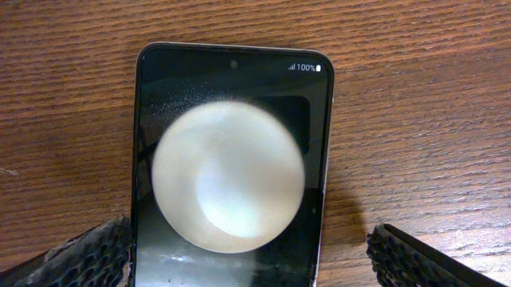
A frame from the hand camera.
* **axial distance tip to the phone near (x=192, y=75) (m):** 0.024
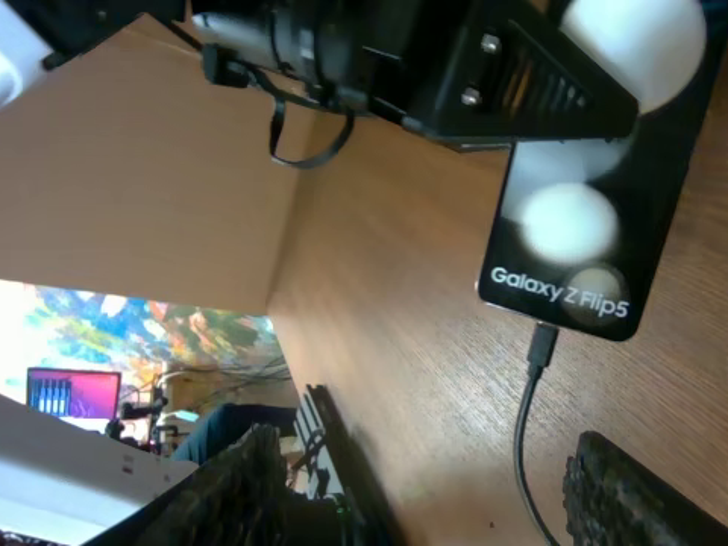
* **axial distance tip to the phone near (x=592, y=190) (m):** 0.126
